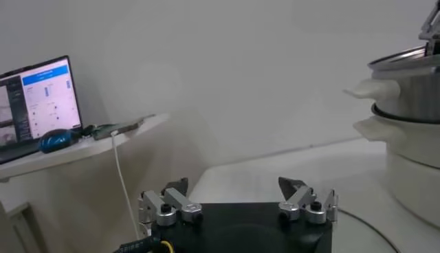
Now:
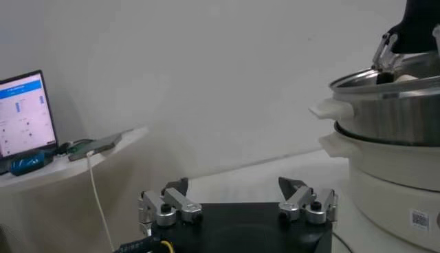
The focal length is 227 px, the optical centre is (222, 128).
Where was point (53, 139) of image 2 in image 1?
[78, 123]
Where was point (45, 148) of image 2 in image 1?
[71, 130]
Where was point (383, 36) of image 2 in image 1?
[437, 3]
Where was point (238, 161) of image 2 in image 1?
[260, 150]
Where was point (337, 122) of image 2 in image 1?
[375, 105]
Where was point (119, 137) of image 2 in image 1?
[142, 120]
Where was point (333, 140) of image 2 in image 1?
[371, 124]
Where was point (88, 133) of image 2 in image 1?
[111, 119]
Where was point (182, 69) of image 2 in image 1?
[204, 54]
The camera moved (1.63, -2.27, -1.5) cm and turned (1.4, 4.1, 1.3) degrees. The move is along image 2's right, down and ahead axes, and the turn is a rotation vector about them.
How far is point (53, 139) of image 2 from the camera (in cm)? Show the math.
In image 1: (78, 123)
Lens distortion: small
With the camera's turn undone = (78, 123) rotated by (-1.4, -4.1, -1.3) degrees = (54, 132)
Parallax in y = 132 - 139 = -7 px, too small to triangulate
Depth by eye: about 68.7 cm
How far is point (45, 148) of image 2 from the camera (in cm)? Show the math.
In image 1: (71, 130)
Lens distortion: small
With the camera's turn undone = (71, 130) rotated by (-1.4, -4.1, -1.3) degrees = (46, 140)
Parallax in y = 140 - 148 = -8 px, too small to triangulate
Depth by eye: about 68.7 cm
